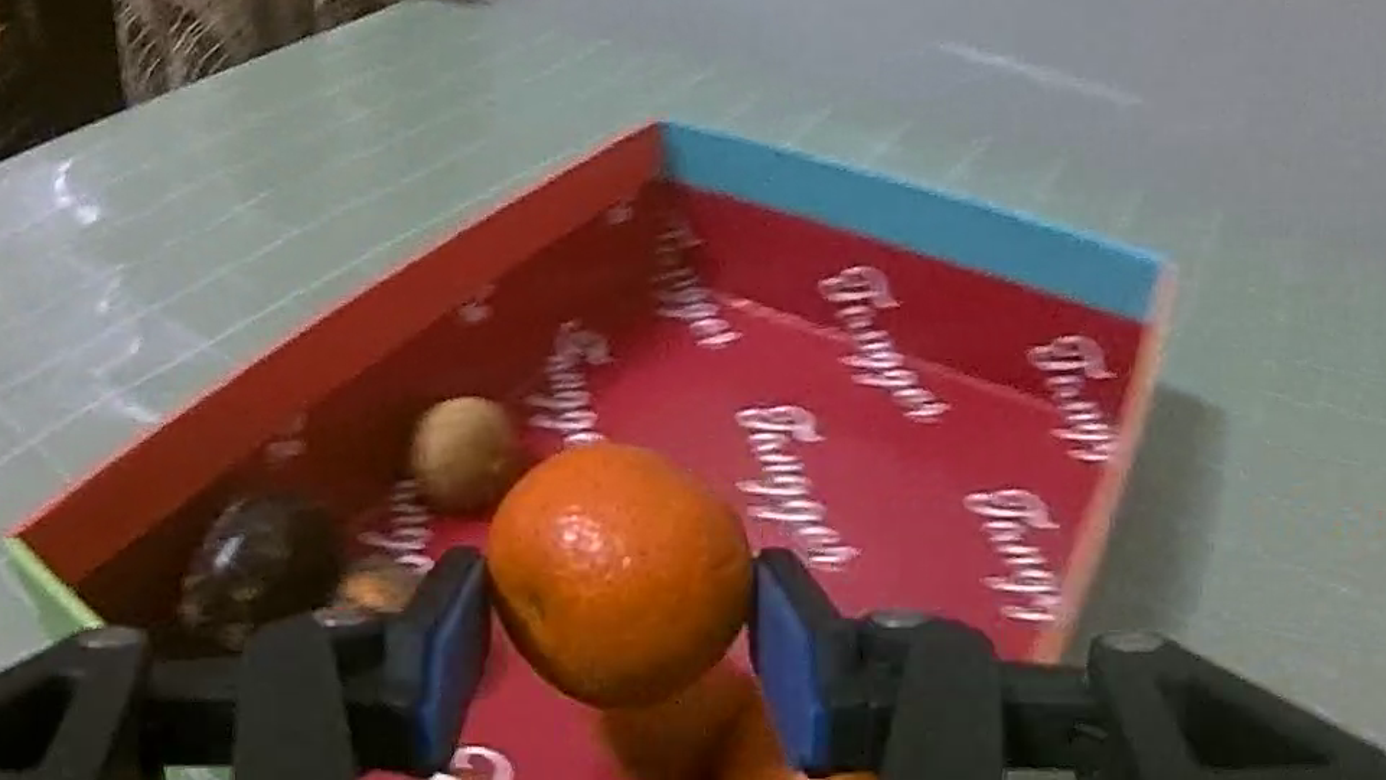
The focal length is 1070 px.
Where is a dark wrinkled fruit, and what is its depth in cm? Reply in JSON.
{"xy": [266, 558], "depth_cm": 19.7}
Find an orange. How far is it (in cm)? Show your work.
Location: (618, 564)
Opposite edges: (528, 659), (702, 485)
Size in the image = sqrt((702 - 528)^2 + (659 - 485)^2) = 246 px
Real size ≈ 3.1 cm
Depth = focal length * real size / size in the image = 1070 * 3.1 / 246 = 13.5 cm
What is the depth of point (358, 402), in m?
0.252
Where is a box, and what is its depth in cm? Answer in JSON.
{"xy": [906, 375], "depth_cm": 31.7}
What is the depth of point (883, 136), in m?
0.488
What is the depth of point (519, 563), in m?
0.128
